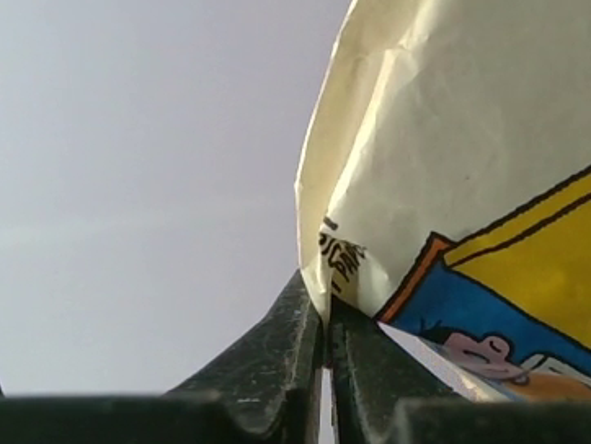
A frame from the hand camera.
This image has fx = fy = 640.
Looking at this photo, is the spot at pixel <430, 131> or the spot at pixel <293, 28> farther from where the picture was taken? spot at pixel <293, 28>
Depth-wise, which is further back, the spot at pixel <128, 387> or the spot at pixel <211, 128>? spot at pixel <128, 387>
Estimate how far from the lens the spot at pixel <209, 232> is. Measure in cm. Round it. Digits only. 50
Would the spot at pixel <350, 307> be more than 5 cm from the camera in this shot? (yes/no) Yes
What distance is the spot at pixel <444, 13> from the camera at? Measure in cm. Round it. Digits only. 10
